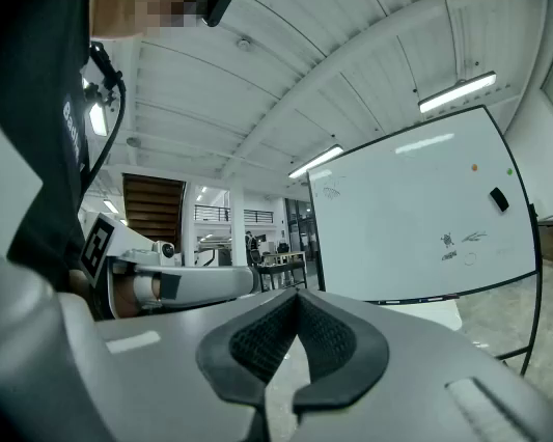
Of pixel x=417, y=271 and pixel x=194, y=186, the more distant from the viewpoint is pixel x=194, y=186.
From the lens, pixel x=298, y=272 is about 3.97m away.
Pixel x=295, y=273 and pixel x=298, y=272 are 0.10m apart.
Comparing pixel x=338, y=108 with pixel x=295, y=273, the object at greater depth is pixel x=295, y=273.
